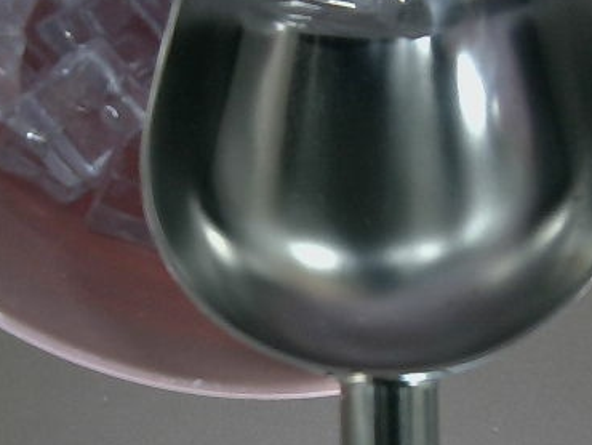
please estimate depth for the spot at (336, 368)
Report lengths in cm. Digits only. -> 13.3
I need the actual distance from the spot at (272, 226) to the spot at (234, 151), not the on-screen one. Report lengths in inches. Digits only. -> 0.7
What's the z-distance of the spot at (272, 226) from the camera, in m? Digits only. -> 0.154
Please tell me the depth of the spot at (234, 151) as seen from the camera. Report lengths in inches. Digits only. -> 6.2
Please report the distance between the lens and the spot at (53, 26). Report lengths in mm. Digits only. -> 205
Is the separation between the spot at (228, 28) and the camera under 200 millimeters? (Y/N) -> Y
